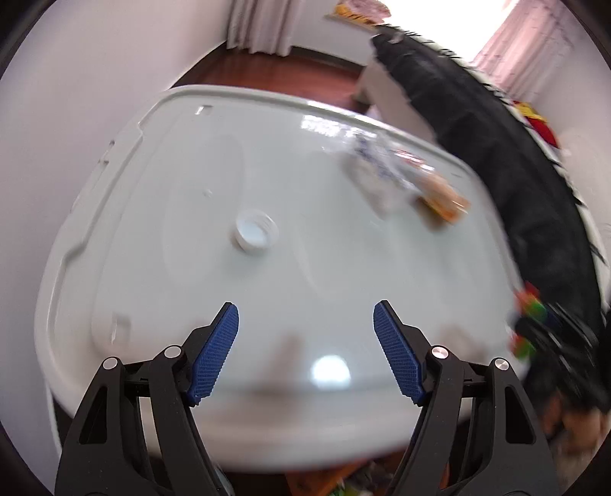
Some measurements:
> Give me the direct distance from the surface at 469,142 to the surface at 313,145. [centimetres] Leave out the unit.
43.8
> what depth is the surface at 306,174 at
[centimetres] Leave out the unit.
24.2
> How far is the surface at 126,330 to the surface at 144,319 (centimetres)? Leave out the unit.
1.7
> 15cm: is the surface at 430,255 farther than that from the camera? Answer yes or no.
Yes
